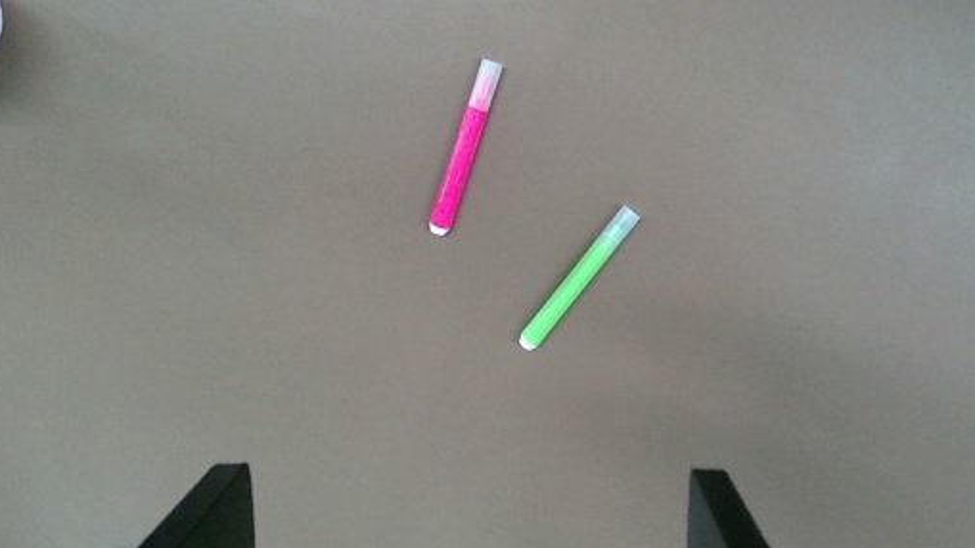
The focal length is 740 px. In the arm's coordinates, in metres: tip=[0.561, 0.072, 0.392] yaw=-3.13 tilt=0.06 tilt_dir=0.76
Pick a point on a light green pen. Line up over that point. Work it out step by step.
Light green pen: pixel (579, 276)
Spot straight below the gripper: (532, 213)
Error right in the picture ≈ 0.035 m
Error up in the picture ≈ -0.046 m
Picture right, in the arm's axes = (cos(yaw), sin(yaw)) = (cos(-3.13), sin(-3.13)) = (-1.000, -0.012)
Picture up, in the arm's axes = (-sin(yaw), cos(yaw)) = (0.012, -1.000)
Move = error right · picture right + error up · picture up = 0.035 · (-1.000, -0.012) + (-0.046) · (0.012, -1.000) = (-0.036, 0.046) m
Target = tip + move = (0.561, 0.072) + (-0.036, 0.046) = (0.525, 0.118) m
Distance to move = √((-0.036)² + 0.046²) = 0.058 m
Already lined up (within 0.02 m)? 0.058 ≥ 0.02, so no
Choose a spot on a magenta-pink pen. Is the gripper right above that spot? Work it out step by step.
Magenta-pink pen: pixel (462, 148)
Spot straight below the gripper: (532, 213)
Error right in the picture ≈ -0.049 m
Error up in the picture ≈ 0.050 m
Picture right, in the arm's axes = (cos(yaw), sin(yaw)) = (cos(-3.13), sin(-3.13)) = (-1.000, -0.012)
Picture up, in the arm's axes = (-sin(yaw), cos(yaw)) = (0.012, -1.000)
Move = error right · picture right + error up · picture up = -0.049 · (-1.000, -0.012) + 0.050 · (0.012, -1.000) = (0.050, -0.049) m
Target = tip + move = (0.561, 0.072) + (0.050, -0.049) = (0.611, 0.023) m
Distance to move = √(0.050² + (-0.049)²) = 0.070 m
Lined up (within 0.02 m)? 0.070 ≥ 0.02, so no
